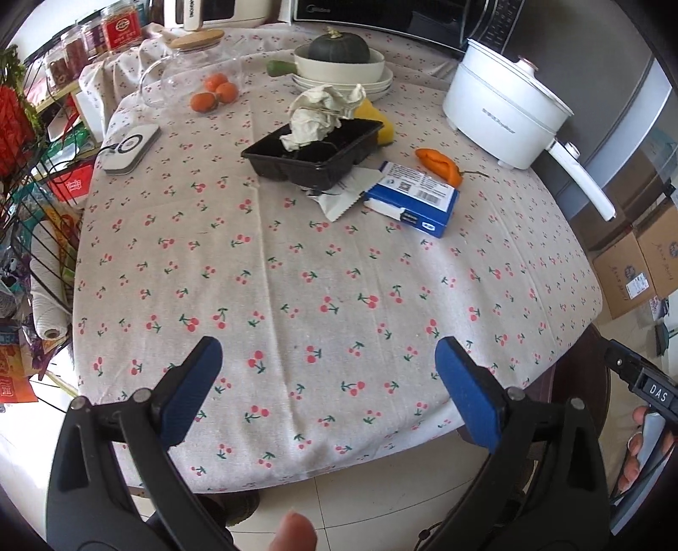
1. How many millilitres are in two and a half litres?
2,500 millilitres
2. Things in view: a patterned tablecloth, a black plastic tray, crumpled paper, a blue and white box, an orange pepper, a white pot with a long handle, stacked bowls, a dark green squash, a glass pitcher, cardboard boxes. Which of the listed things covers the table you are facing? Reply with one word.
Tablecloth
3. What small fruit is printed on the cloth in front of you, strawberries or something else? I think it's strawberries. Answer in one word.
Cherries
4. Measure the orange peel at (439, 165) to the blue carton at (413, 199), straight line. Give it in inches. No need to be exact. Number only.
4
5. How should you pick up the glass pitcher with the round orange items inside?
Gently, keeping it upright
